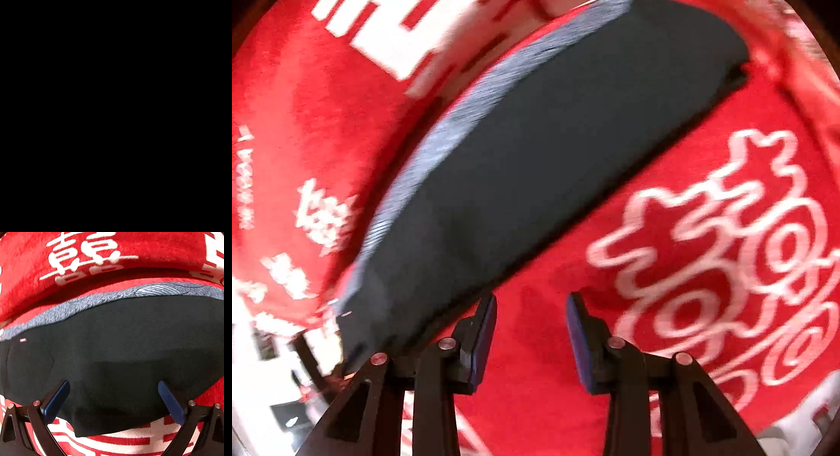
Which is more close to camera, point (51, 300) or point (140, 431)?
Point (140, 431)
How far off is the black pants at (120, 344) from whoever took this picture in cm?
14.4 cm
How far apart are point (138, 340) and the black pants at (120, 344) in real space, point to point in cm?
2.4 cm
